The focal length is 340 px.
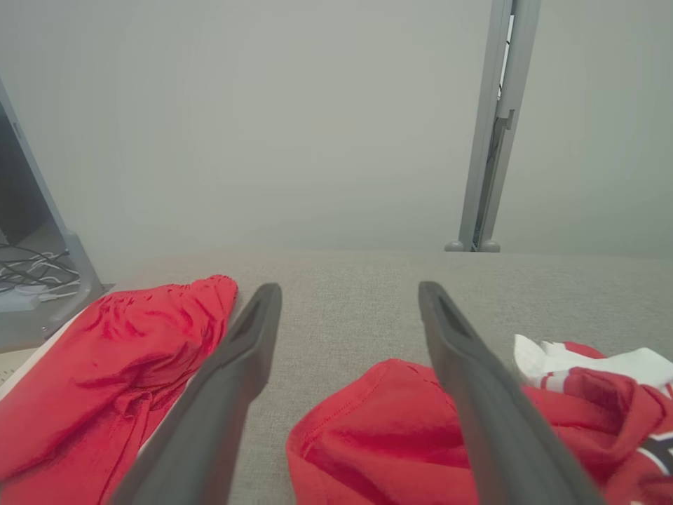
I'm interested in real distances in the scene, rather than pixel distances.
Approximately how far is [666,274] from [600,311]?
0.148m

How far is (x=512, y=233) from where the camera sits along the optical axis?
2.341 feet

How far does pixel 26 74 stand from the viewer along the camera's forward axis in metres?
0.718

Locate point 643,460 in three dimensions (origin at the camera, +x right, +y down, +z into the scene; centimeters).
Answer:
(12.7, 8.6, 12.6)

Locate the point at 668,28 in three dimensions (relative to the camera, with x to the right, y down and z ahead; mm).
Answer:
(520, -355, 495)

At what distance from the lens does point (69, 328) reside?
0.330m

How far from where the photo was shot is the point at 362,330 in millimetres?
312

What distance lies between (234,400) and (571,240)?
2.666 ft

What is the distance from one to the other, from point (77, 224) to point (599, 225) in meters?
1.217

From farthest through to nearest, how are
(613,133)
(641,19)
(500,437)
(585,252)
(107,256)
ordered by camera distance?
(107,256) > (585,252) > (613,133) > (641,19) > (500,437)

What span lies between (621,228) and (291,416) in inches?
29.95

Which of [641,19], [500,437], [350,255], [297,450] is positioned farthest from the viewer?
[641,19]

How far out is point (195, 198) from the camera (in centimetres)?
79.4

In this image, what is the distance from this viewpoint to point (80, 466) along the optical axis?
0.212 m

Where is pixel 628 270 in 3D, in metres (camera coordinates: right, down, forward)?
(0.349, 0.021, 0.383)

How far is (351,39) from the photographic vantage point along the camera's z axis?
0.588 m

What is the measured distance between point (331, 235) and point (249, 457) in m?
0.590

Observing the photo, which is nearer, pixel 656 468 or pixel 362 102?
pixel 656 468

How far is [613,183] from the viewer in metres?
0.621

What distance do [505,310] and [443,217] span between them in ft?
1.363

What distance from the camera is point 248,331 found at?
83 millimetres

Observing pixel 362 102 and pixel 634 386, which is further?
pixel 362 102

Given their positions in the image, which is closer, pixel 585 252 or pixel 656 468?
pixel 656 468
